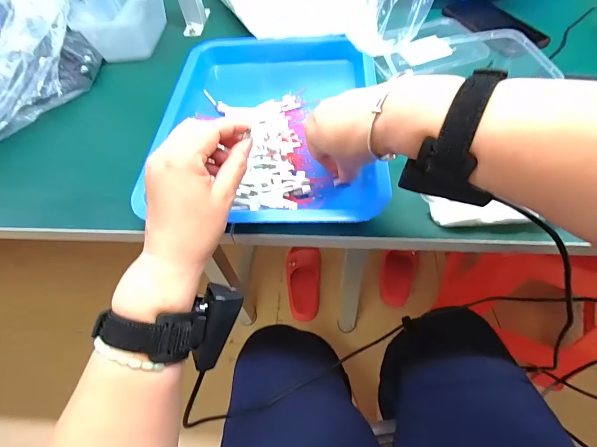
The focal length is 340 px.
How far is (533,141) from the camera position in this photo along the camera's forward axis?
0.180 m

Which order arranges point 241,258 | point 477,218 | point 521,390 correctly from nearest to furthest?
point 477,218
point 521,390
point 241,258

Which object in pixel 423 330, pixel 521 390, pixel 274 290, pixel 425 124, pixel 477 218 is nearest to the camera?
pixel 425 124

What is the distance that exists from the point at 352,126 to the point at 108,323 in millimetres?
233

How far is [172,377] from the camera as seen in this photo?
0.257 meters

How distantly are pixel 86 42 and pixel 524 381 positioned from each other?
2.682 feet

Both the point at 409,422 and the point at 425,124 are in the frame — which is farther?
the point at 409,422

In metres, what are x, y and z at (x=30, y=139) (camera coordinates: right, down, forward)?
(-0.423, -0.133, 0.544)

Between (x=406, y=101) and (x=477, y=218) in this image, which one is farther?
(x=477, y=218)

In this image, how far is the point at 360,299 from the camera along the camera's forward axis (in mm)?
1034

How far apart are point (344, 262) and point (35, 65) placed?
2.812ft

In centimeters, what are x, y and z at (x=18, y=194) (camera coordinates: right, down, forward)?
(-44.7, -4.7, 55.0)

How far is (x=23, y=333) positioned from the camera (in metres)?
1.203

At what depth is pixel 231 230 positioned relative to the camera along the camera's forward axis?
1.178ft

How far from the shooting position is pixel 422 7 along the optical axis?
1.515ft

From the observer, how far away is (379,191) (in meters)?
0.334

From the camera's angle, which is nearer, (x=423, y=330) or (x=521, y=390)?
(x=521, y=390)

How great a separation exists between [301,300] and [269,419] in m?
0.559

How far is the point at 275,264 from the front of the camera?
1095 mm

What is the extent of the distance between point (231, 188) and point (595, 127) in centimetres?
23.0

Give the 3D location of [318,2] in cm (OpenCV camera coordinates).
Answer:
(3.3, -34.8, 53.5)

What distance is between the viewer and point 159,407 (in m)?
0.241

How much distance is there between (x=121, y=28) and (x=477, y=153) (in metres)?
0.543
